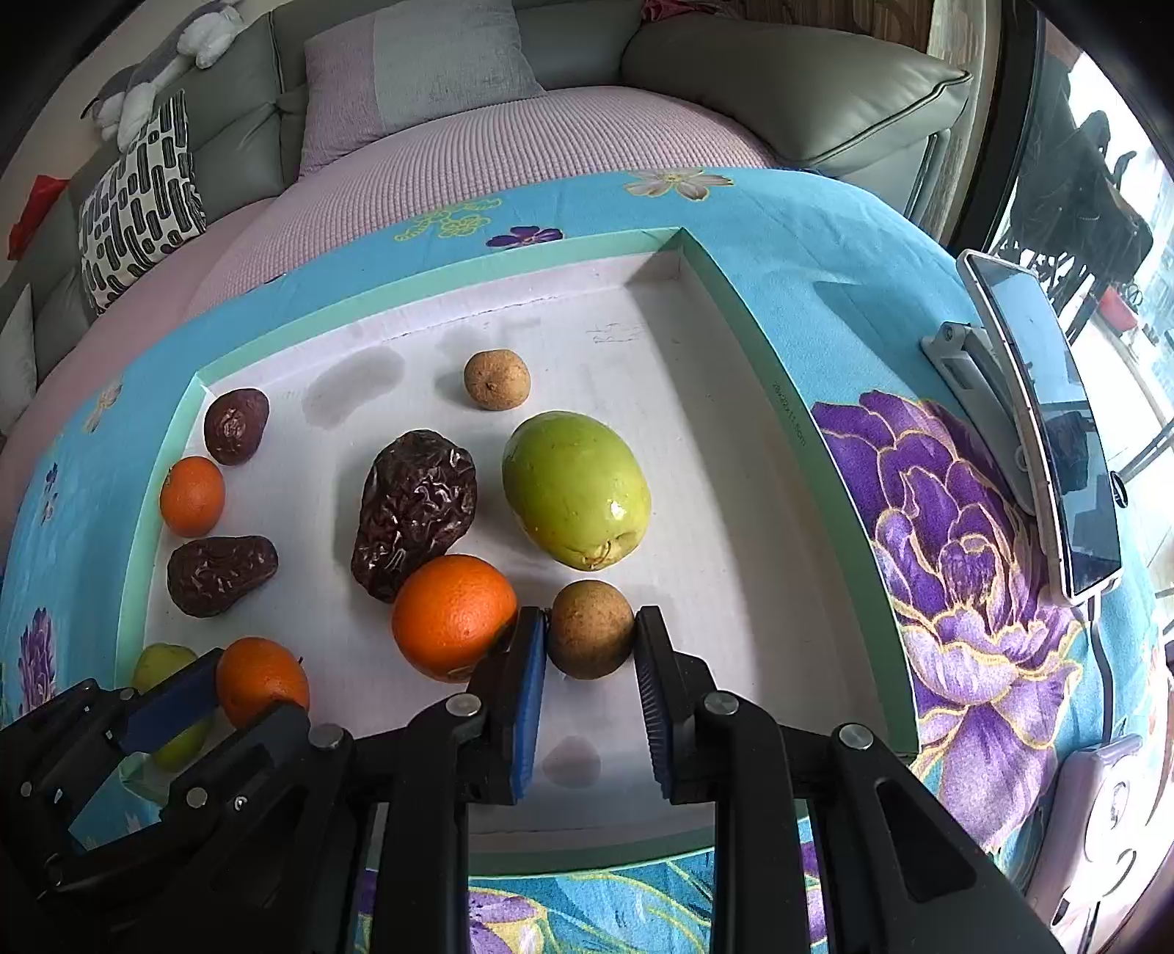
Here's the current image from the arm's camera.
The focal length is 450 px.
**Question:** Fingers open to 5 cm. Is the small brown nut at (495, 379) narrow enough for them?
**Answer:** Yes.

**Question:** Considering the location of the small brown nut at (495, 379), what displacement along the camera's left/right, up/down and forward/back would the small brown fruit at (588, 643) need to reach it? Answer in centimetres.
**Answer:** Left: 3.4 cm, up: 8.1 cm, forward: 5.1 cm.

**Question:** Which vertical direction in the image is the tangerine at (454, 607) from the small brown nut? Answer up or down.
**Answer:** Down.

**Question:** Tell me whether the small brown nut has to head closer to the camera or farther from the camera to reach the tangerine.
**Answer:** Closer.

